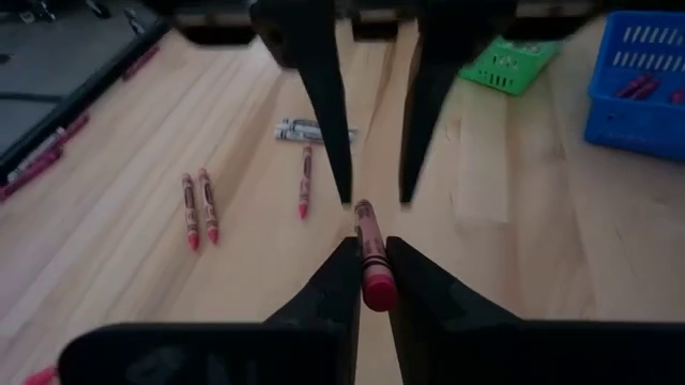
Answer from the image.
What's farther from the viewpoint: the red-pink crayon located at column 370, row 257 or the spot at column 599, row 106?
That's the spot at column 599, row 106.
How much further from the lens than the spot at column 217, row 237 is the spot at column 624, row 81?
About 5.4 centimeters further away.
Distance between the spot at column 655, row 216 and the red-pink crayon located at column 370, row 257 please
approx 28.7 centimeters
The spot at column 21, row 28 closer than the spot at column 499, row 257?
No.
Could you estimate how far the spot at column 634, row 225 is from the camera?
Maybe 26.2 centimeters.
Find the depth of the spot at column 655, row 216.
Roughly 26.4 centimeters.
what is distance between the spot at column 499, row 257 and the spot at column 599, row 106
My estimate is 15.5 centimeters.
